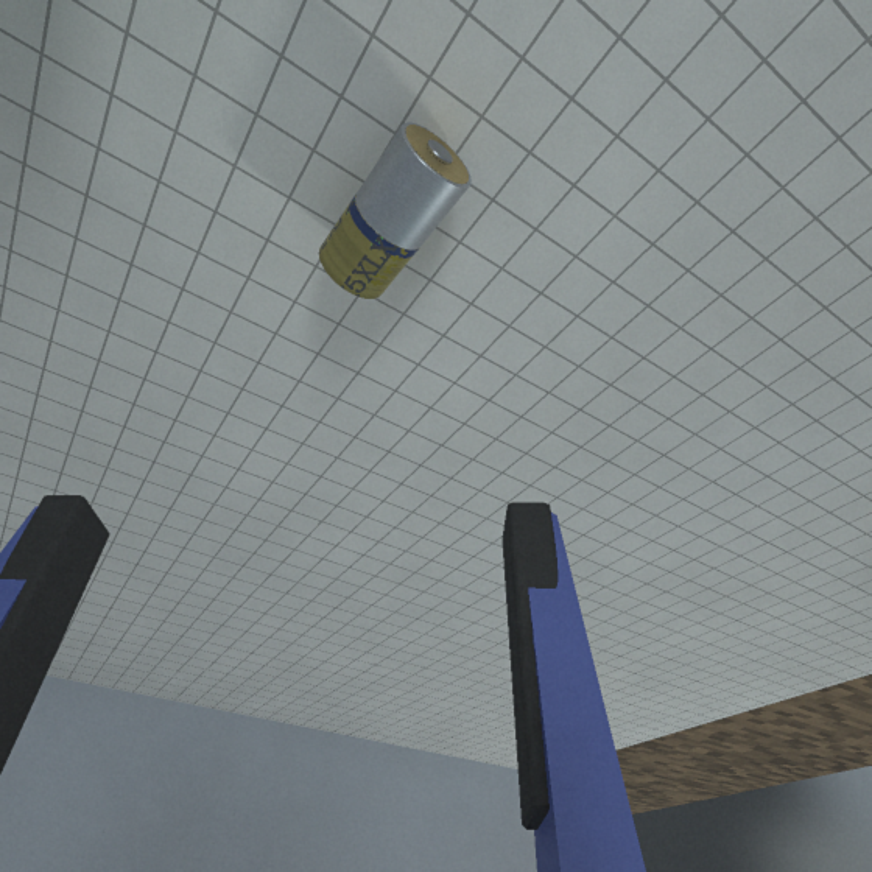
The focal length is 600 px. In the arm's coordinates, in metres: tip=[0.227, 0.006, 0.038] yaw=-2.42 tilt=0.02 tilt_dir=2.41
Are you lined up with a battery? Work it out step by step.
Battery: pixel (394, 212)
Where the gripper would land: (370, 159)
Offset right in the picture ≈ 0.009 m
Offset up in the picture ≈ -0.005 m
Picture right, in the arm's axes = (cos(yaw), sin(yaw)) = (cos(-2.42), sin(-2.42)) = (-0.751, -0.661)
Picture up, in the arm's axes = (-sin(yaw), cos(yaw)) = (0.661, -0.751)
Move = offset right · picture right + offset up · picture up = 0.009 · (-0.751, -0.661) + (-0.005) · (0.661, -0.751) = (-0.010, -0.002) m
New position = tip + move = (0.227, 0.006) + (-0.010, -0.002) = (0.217, 0.004) m
Distance to move = √((-0.010)² + (-0.002)²) = 0.010 m
Lined up (within 0.02 m)? 0.010 < 0.02, so yes
